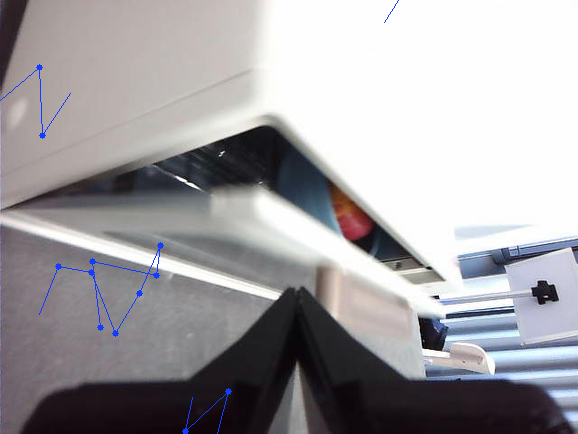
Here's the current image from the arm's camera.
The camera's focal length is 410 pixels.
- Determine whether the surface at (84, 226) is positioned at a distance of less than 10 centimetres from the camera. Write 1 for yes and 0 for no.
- 0
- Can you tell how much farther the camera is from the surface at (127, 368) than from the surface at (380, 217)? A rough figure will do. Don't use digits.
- Eight centimetres.
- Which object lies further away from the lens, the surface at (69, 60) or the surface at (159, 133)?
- The surface at (69, 60).
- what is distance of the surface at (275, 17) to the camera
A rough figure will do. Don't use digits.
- Fourteen centimetres.
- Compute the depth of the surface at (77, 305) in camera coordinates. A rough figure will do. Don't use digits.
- Twenty-seven centimetres.
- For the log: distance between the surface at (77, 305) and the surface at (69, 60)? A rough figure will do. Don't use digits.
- Sixteen centimetres.
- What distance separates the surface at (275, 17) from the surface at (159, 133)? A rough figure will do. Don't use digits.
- Six centimetres.
